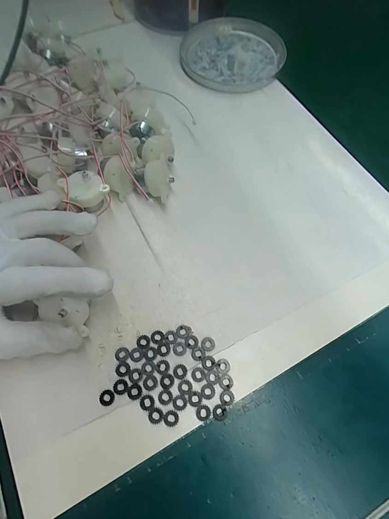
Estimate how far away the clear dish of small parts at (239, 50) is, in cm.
37.0
